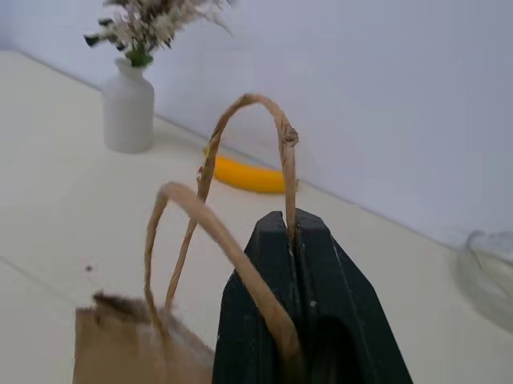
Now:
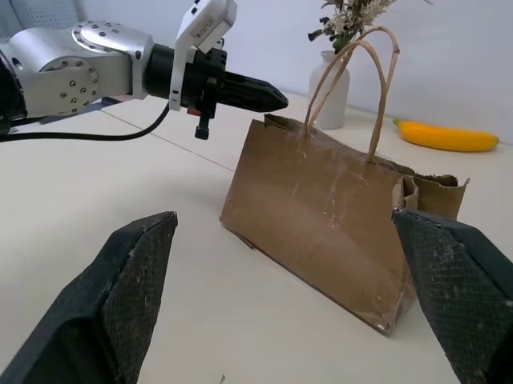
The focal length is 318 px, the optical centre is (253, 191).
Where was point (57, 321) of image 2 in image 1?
on the gripper
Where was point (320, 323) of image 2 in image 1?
out of view
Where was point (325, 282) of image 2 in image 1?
out of view
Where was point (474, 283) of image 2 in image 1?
on the gripper
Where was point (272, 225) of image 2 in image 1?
out of view
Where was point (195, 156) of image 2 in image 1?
out of view
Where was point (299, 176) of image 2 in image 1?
out of view
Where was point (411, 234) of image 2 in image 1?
on the gripper
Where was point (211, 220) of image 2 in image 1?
out of view
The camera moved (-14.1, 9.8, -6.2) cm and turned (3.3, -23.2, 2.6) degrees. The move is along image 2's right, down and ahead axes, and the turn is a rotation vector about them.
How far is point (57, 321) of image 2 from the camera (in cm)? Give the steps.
In image 1: it moves with the camera, so can't triangulate
Estimated depth ≈ 5.5 cm
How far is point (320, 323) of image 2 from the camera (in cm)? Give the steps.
In image 1: out of view, so can't triangulate
Estimated depth ≈ 26.6 cm
